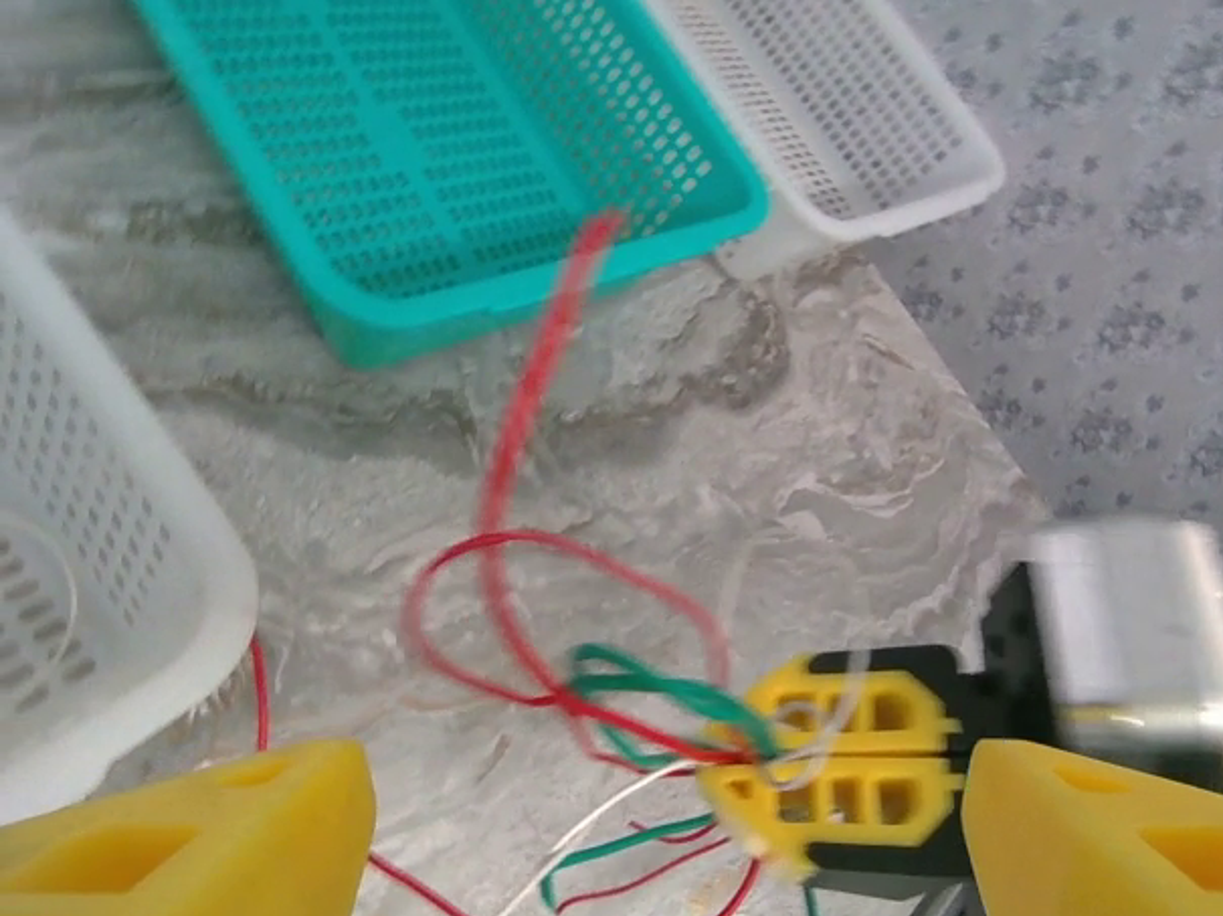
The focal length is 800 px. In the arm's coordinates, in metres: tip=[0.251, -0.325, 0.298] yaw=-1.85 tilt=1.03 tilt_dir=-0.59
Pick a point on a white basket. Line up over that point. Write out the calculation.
White basket: pixel (96, 484)
Spot straight below the gripper: (351, 884)
Error right in the image ≈ -0.113 m
Error up in the image ≈ 0.114 m
Image right, in the arm's axes = (cos(yaw), sin(yaw)) = (cos(-1.85), sin(-1.85)) = (-0.276, -0.961)
Image up, in the arm's axes = (-sin(yaw), cos(yaw)) = (0.961, -0.276)
Move = error right × image right + error up × image up = -0.113 × (-0.276, -0.961) + 0.114 × (0.961, -0.276) = (0.141, 0.077) m
New position = tip + move = (0.251, -0.325) + (0.141, 0.077) = (0.392, -0.248) m
Length of the move = √(0.141² + 0.077²) = 0.161 m
Lined up to begin with (within 0.02 m)? 0.161 ≥ 0.02, so no
